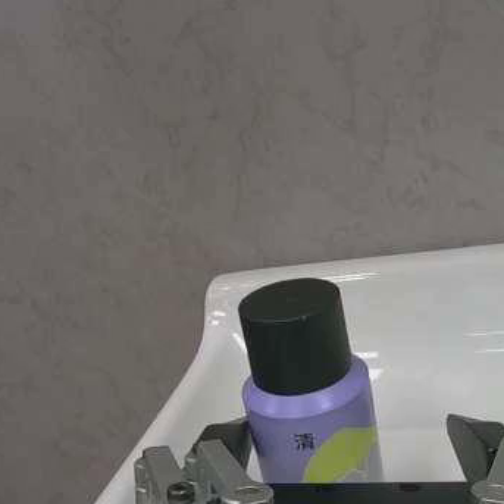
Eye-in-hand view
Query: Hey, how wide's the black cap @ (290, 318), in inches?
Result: 1.2 in.
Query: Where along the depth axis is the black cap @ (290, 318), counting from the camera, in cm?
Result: 17.2 cm.
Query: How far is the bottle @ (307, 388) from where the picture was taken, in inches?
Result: 7.0 in.
